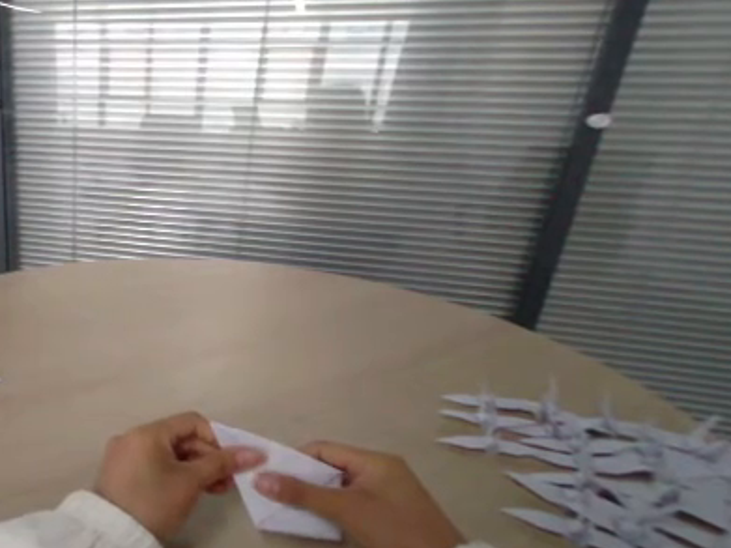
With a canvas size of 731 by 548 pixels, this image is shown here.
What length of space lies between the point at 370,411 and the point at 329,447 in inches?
7.31

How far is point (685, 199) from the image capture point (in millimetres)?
1286

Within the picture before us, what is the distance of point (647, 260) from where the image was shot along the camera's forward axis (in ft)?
4.31

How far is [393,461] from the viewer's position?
403 mm

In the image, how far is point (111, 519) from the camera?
0.30m

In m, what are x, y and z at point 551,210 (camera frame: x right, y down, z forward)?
(0.302, -0.157, 1.269)

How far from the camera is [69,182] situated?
1.20 meters

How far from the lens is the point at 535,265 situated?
1344 millimetres

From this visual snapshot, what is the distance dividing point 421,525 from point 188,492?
4.93 inches

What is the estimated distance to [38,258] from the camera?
1.24 metres

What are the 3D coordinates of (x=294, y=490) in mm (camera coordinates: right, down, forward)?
(-44, 172, 385)

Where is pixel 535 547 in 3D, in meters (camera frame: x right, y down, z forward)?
(0.095, 0.231, 0.476)

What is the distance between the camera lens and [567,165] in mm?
1232

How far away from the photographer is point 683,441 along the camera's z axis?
0.65 m
